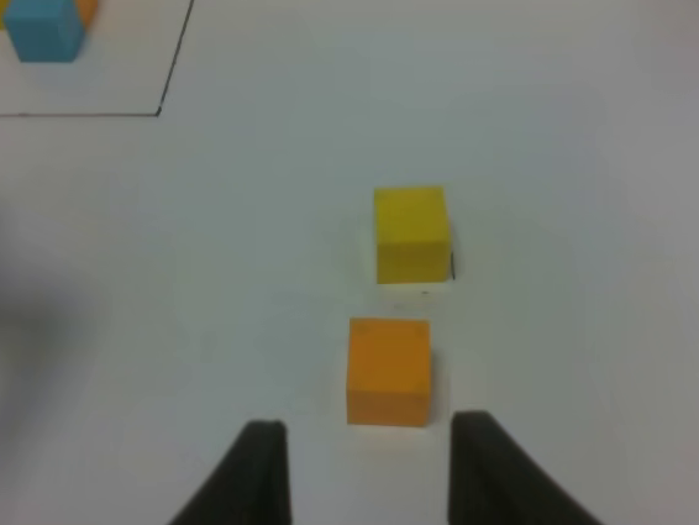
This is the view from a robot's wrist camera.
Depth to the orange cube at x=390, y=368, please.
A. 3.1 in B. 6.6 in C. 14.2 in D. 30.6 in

C

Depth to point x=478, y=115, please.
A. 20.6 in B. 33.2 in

A

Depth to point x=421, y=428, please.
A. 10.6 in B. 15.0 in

B

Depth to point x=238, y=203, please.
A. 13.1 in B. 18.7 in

B

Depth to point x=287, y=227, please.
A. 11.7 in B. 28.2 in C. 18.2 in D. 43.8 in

C

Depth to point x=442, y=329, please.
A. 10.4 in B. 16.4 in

B

